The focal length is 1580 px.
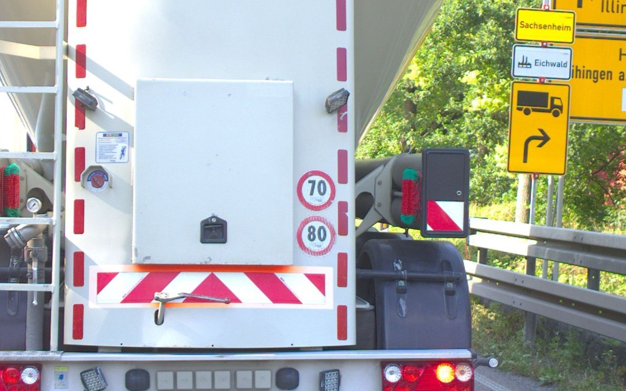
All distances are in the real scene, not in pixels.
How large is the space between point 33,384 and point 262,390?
103cm

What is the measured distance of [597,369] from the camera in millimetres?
12480

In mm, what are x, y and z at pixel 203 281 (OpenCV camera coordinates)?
(-493, 387, 7112)

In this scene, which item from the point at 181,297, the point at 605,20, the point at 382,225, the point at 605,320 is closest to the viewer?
the point at 181,297

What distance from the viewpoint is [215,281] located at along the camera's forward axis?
7109 mm

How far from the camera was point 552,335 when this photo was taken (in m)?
13.9

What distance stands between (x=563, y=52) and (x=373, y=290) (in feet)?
25.0

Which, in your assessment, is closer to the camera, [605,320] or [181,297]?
[181,297]

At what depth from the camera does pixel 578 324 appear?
12320 millimetres

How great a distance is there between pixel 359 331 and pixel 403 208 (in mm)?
1451

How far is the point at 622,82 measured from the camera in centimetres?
1774

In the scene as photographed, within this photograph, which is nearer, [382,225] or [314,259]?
[314,259]

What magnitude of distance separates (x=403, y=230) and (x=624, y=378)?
4.06m

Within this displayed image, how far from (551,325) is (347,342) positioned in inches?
268

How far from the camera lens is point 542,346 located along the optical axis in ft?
43.9

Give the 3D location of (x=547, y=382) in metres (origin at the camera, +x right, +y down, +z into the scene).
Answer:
(1.81, 1.44, 12.22)

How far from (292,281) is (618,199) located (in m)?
25.4

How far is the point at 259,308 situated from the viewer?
7123 mm

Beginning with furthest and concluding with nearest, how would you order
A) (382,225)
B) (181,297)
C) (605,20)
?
(605,20) → (382,225) → (181,297)

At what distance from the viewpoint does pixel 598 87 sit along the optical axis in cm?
1774

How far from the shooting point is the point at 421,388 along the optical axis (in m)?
7.17

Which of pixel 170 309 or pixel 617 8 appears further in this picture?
pixel 617 8

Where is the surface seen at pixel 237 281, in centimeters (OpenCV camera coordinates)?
(-34, 39, 713)
